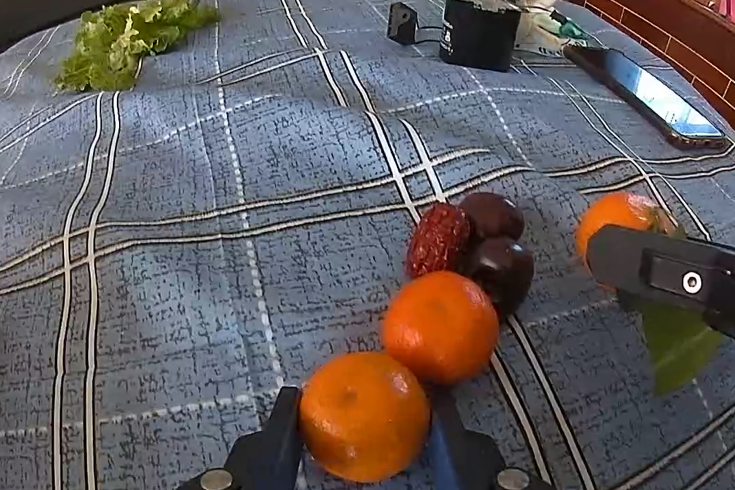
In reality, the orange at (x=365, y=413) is 3.3 centimetres wide.
